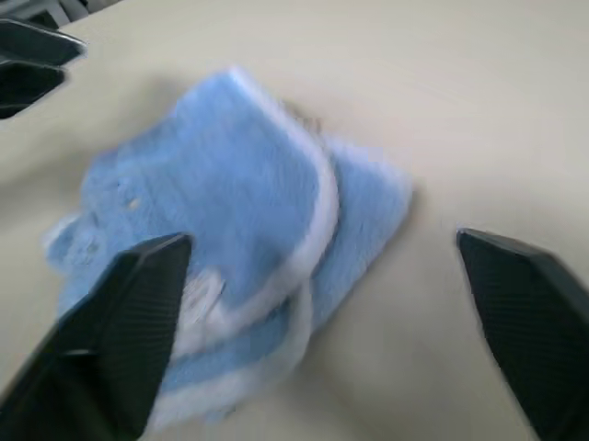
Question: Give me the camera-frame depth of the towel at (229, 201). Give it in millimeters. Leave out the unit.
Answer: 166

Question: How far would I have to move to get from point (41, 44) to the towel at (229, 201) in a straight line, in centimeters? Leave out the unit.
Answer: 11.8

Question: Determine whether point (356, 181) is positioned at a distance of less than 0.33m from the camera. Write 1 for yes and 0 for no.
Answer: 1

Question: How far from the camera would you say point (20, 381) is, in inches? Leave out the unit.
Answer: 2.2

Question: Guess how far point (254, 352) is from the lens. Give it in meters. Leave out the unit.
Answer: 0.127

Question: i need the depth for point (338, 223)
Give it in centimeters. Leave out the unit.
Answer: 14.5

